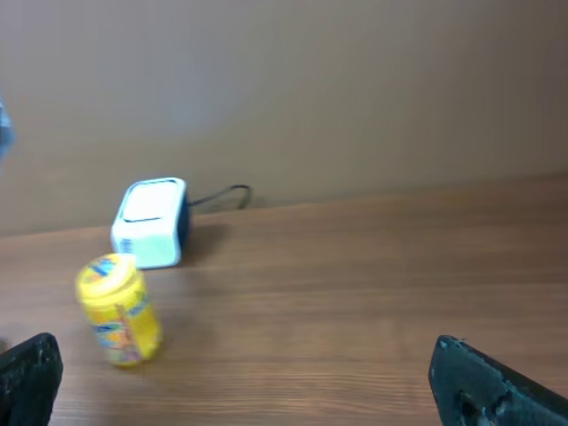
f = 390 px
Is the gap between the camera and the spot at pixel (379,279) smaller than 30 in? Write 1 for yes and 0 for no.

1

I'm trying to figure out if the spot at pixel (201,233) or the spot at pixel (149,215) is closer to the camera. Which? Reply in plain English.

The spot at pixel (149,215) sits closer.

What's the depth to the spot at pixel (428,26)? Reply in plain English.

Approximately 20.7 in.

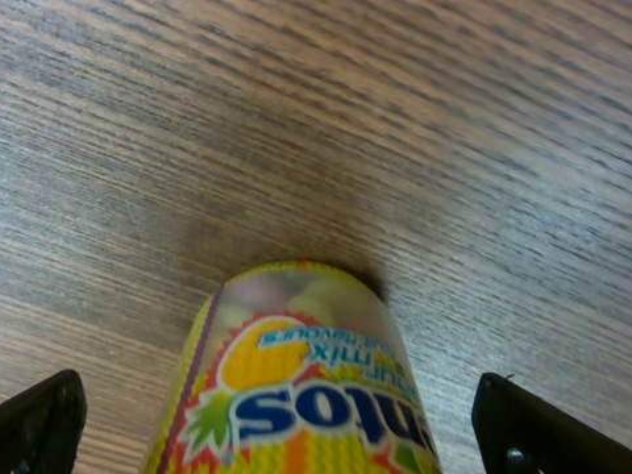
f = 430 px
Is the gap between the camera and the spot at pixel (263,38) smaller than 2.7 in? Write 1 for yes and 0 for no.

0

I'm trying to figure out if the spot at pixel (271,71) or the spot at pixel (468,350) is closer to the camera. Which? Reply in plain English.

The spot at pixel (271,71) sits closer.

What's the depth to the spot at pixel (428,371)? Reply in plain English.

Approximately 5.2 in.

